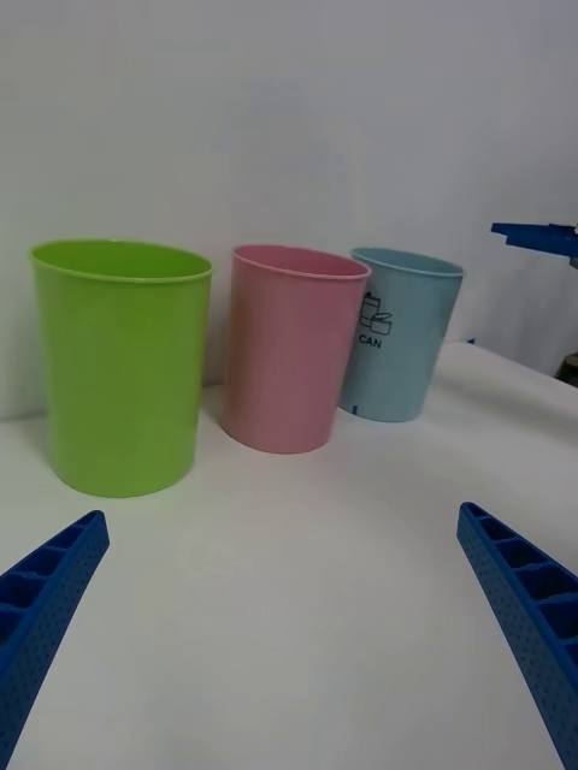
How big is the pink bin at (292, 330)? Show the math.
Physical span ≈ 25.6 cm
Opposite edges: (278, 452), (303, 249)
Apparent span = sqrt((303 - 278)^2 + (452 - 249)^2) = 205 px
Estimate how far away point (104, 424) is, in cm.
41.2
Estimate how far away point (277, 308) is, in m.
0.471
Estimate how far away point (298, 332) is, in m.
0.481
